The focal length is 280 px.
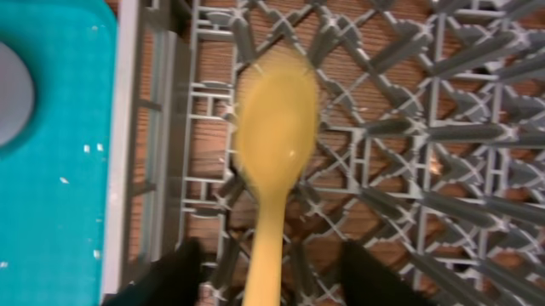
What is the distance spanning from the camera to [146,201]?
18.4 centimetres

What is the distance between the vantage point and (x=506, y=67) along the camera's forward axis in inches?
8.83

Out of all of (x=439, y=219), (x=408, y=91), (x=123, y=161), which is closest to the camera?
(x=123, y=161)

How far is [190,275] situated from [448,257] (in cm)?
23.0

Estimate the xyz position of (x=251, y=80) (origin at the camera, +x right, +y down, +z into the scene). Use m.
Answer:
(-0.016, -0.062, 0.240)

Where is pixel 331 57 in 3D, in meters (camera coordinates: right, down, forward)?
(0.054, -0.082, 0.240)

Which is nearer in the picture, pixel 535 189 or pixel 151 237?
pixel 151 237

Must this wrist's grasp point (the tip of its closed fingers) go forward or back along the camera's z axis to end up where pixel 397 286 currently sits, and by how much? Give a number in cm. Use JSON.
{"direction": "back", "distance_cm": 3.3}

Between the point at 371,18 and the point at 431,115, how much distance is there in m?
0.098

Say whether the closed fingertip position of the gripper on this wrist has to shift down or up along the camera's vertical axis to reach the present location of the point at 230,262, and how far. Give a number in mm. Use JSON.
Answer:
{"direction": "down", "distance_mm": 40}

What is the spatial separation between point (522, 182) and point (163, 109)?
0.933 ft

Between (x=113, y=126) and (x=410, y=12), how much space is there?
0.249m

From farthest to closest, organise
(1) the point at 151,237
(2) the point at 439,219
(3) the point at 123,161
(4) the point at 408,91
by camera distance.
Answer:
(2) the point at 439,219
(4) the point at 408,91
(1) the point at 151,237
(3) the point at 123,161

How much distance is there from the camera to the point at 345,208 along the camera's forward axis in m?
0.227

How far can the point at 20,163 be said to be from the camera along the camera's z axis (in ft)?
0.813

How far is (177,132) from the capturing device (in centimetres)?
20.7

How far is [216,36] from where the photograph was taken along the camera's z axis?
0.766ft

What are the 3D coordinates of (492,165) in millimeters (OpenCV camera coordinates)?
(186, 11, 229)

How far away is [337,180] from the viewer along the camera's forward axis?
0.786 feet

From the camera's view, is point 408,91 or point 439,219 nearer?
point 408,91

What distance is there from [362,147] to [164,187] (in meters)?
0.158

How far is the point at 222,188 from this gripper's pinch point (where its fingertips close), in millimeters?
114

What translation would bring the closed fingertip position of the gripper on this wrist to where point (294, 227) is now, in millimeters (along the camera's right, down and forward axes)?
(22, 33, 152)

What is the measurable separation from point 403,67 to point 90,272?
334 mm

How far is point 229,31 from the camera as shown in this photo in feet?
0.755

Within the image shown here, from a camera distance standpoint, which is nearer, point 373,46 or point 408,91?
point 408,91

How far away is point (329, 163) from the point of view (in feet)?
0.785
